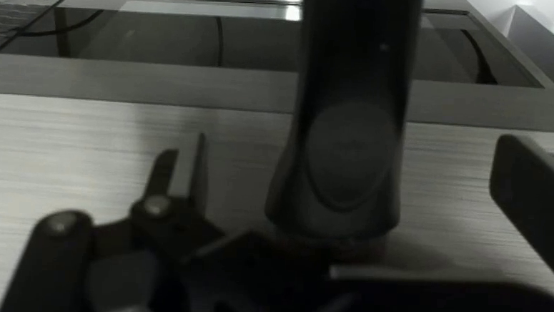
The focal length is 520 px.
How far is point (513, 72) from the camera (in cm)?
39.8
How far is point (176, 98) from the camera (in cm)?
21.1
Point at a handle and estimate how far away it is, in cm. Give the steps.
Pixel: (362, 51)
Edge pixels: (302, 31), (416, 43)
Size in the image = sqrt((416 - 302)**2 + (43 - 31)**2) = 115 px
Physical size ~ 2.3 cm
Depth = focal length * physical size / size in the image = 520 * 2.3 / 115 = 10.4 cm
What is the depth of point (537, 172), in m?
0.14
